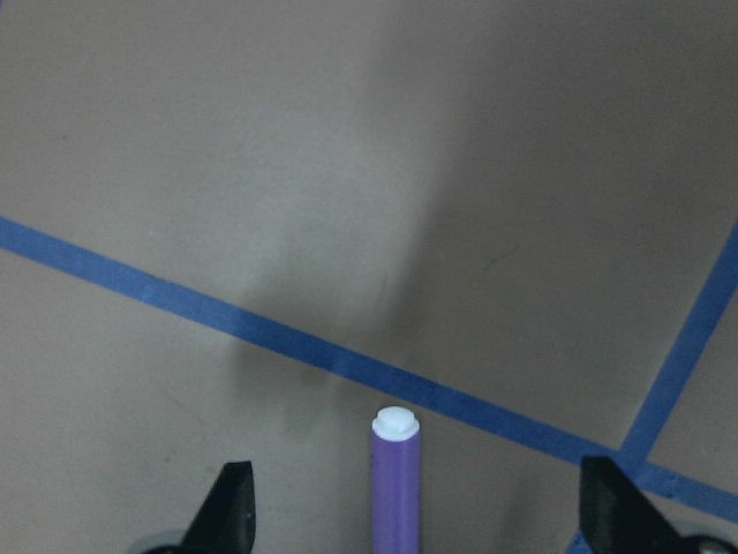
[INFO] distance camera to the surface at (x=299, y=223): 16.9cm
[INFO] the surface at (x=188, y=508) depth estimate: 19.1cm
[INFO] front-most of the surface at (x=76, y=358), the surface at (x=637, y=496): The surface at (x=637, y=496)
